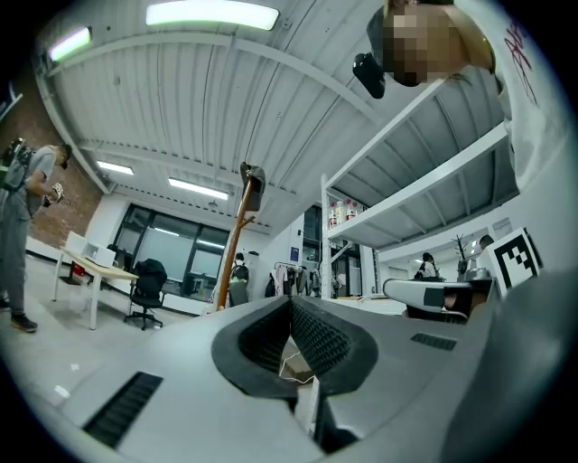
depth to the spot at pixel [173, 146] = 170 cm
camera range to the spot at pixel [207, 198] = 317 cm
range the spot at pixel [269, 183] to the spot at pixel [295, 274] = 257 cm
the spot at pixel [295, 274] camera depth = 382 cm
